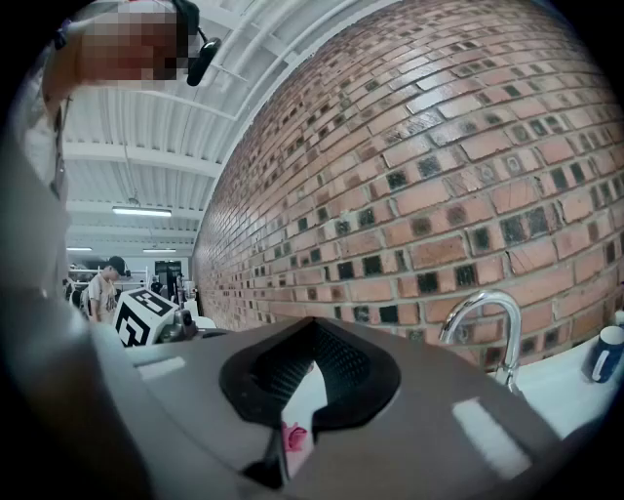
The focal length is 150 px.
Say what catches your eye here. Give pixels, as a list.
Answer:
- cloth (292, 437)
- faucet (514, 335)

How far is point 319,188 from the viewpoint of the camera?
46.5 centimetres

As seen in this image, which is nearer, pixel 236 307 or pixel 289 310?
pixel 289 310

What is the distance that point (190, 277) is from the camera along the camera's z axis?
3832 mm

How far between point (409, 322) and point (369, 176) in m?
0.370

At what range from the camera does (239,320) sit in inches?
39.02

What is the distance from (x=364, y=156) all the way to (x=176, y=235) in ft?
16.065

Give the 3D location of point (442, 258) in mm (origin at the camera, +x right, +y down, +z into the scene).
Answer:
(258, 23, 241)

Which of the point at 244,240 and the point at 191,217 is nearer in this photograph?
the point at 244,240

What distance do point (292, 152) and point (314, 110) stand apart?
0.207 m

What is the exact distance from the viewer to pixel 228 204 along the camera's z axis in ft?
3.935

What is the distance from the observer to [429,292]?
0.837 feet

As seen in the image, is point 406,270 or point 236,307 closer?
point 406,270

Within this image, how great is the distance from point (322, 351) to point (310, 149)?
0.598 metres

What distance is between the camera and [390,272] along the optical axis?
31.5 cm

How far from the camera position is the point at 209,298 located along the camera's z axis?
2011 mm

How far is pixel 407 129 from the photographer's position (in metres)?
0.272

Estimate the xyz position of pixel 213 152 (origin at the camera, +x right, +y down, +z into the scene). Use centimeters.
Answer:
(-147.4, -137.4, 168.7)
